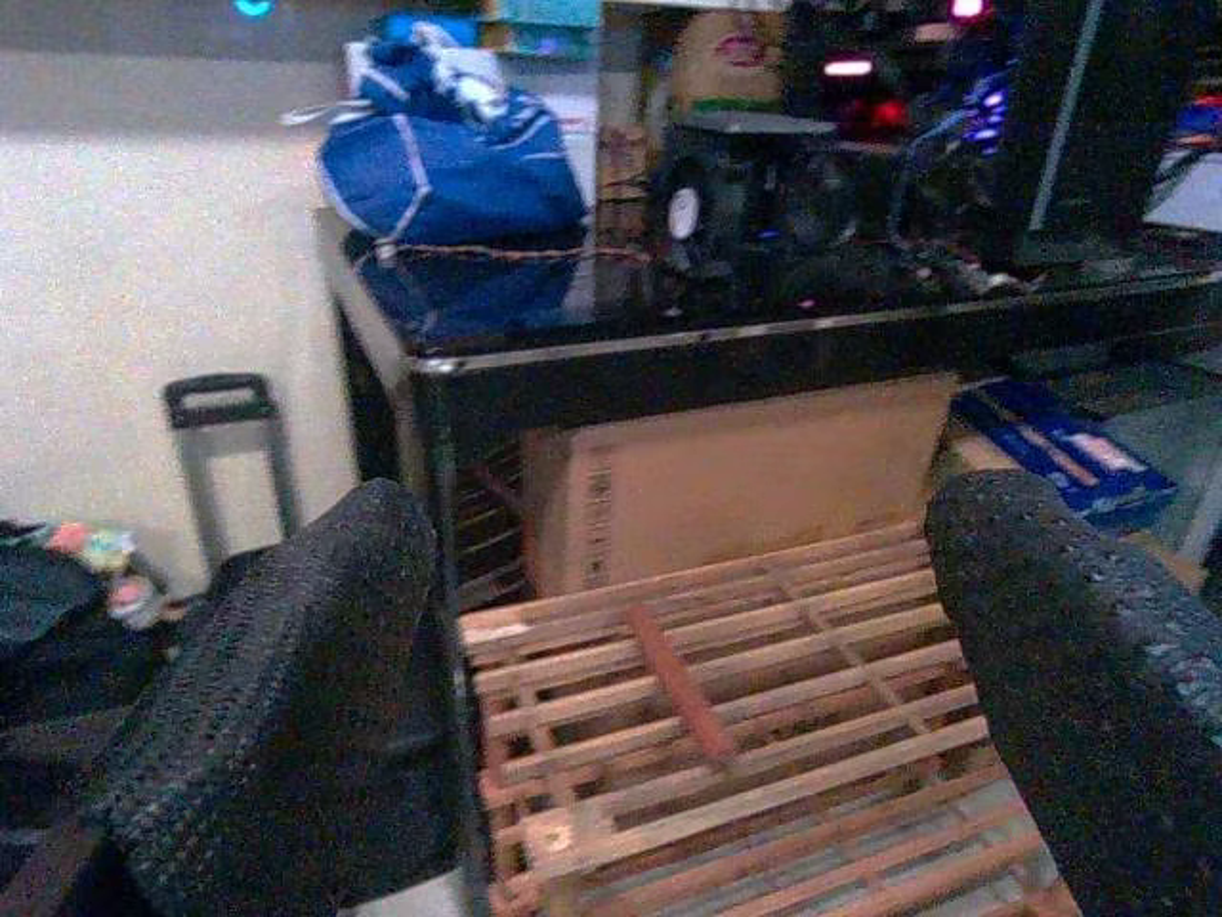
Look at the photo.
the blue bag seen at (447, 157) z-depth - 34.4 inches
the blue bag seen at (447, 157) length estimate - 11.9 inches
